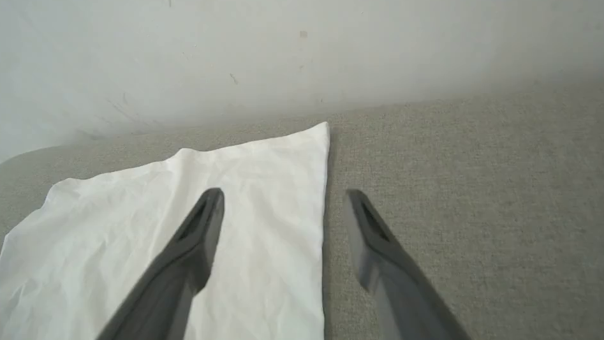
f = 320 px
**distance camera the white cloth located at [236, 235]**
~0.266 metres

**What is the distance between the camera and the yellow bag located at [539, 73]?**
This image doesn't seem to have a yellow bag in it.

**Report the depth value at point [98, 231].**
~0.310 metres

